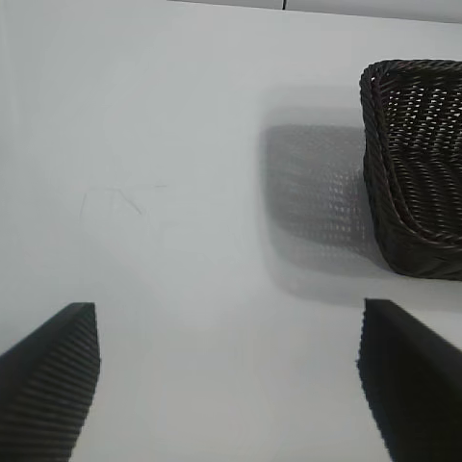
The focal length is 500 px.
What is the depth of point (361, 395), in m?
0.352
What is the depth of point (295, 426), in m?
0.336
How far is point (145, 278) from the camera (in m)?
0.399
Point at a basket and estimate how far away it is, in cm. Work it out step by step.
Position in the image: (449, 172)
Opposite edges: (448, 61), (448, 278)
Apparent span = 278 - 61 = 217 px
Real span ≈ 18.8 cm
Depth = focal length · real span / apparent span = 500 · 18.8 / 217 = 43.3 cm
